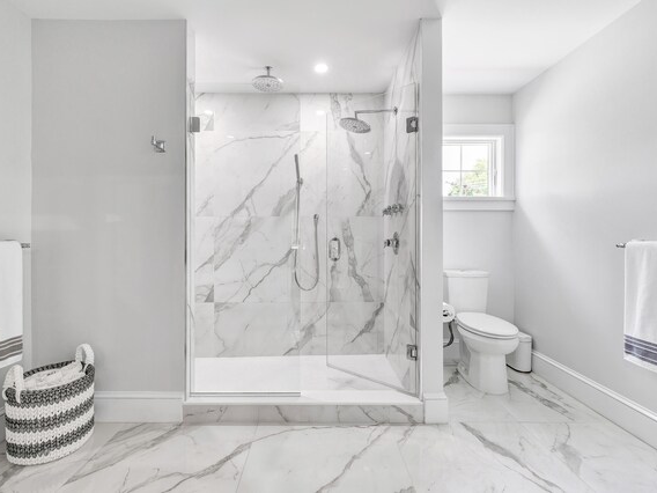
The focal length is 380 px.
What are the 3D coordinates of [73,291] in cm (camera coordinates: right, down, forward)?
(-150, 26, 226)

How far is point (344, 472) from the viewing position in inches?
67.5

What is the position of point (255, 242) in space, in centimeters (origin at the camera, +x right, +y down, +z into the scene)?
(-45, -2, 233)

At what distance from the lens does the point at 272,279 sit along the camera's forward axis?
2.34 m

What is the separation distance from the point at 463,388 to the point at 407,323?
790 mm

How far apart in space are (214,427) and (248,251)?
1020 millimetres

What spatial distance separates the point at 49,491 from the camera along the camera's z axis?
162 centimetres

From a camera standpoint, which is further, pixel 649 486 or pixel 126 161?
pixel 126 161

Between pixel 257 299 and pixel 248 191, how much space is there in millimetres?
667

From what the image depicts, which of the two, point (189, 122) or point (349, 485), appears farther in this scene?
point (189, 122)

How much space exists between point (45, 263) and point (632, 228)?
3.36 m

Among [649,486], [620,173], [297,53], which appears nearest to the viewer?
[649,486]

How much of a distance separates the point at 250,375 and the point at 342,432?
2.18ft

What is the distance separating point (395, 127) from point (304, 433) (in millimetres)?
1902

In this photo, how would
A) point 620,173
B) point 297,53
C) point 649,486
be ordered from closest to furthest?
point 649,486 → point 620,173 → point 297,53

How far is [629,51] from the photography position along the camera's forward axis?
2.07m

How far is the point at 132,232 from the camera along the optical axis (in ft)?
7.42

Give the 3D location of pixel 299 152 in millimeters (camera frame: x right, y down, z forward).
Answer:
(-188, -606, 2438)

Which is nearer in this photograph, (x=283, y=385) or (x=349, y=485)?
(x=349, y=485)

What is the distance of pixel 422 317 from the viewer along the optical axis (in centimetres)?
221

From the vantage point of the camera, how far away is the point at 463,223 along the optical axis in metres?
3.29

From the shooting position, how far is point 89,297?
226 cm

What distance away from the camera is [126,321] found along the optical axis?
2261 mm
